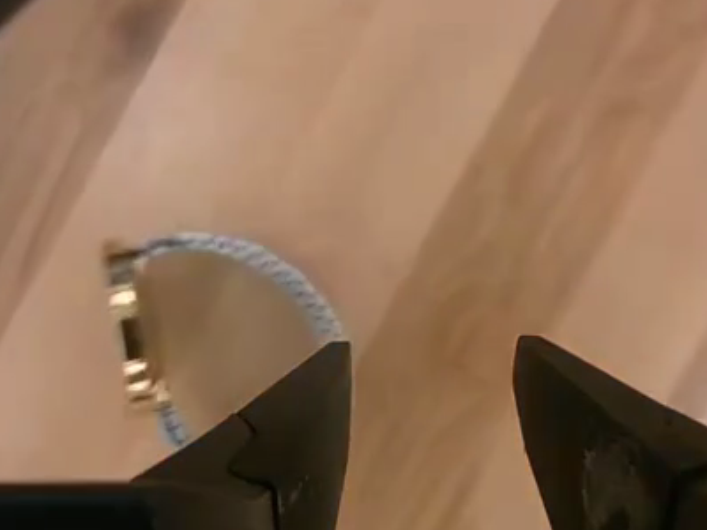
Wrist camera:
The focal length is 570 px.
distance camera to the pale floral wristwatch at (x=200, y=331)	0.159 m
the surface at (x=114, y=50) distance from lens	0.152 m
the surface at (x=582, y=159) camera depth	0.161 m
the surface at (x=384, y=348) range from camera	0.162 m
